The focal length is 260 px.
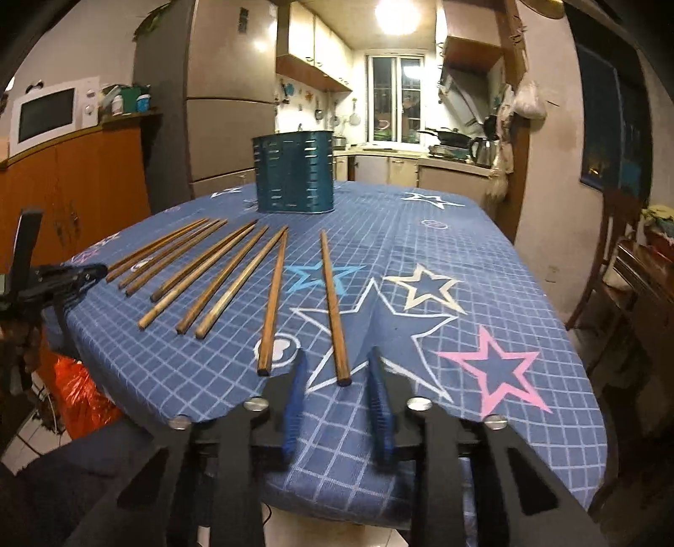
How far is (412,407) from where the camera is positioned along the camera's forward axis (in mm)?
76

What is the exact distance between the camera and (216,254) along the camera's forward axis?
0.263m

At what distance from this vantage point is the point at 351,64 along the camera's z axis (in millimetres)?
2409

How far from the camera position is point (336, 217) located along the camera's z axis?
396 mm

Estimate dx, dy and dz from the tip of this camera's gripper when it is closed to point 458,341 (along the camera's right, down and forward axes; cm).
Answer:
(7.6, -0.3, 1.9)

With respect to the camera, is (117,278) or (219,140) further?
(219,140)

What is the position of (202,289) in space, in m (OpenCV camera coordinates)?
(-0.117, 0.002, 0.209)

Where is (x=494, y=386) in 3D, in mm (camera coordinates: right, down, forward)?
(86, 54, 114)

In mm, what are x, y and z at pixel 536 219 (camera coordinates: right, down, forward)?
(1042, -354, 1015)

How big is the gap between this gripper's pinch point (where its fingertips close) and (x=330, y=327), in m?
0.037

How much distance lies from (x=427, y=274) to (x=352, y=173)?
2.903m

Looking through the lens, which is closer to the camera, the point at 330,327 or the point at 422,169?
the point at 330,327

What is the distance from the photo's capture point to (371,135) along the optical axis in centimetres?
306.4

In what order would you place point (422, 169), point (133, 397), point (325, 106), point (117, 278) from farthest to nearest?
point (325, 106), point (422, 169), point (117, 278), point (133, 397)

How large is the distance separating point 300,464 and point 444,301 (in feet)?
0.502

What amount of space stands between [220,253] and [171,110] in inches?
38.12

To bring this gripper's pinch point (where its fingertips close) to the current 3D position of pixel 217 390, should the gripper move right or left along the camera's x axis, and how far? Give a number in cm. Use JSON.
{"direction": "left", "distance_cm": 6.2}

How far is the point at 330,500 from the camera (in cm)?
7.3

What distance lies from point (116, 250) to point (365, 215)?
1.433ft

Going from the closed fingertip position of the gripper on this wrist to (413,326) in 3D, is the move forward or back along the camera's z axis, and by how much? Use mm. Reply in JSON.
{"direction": "forward", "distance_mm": 34}

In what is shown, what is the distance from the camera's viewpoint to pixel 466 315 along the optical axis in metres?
0.170

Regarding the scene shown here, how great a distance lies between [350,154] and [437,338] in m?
2.867

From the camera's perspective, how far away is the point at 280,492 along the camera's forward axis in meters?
0.077

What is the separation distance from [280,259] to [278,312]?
0.264 ft

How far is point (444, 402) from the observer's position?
10.9 centimetres

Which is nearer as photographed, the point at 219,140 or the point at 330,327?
the point at 330,327

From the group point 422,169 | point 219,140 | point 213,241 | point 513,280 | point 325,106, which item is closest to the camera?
point 513,280
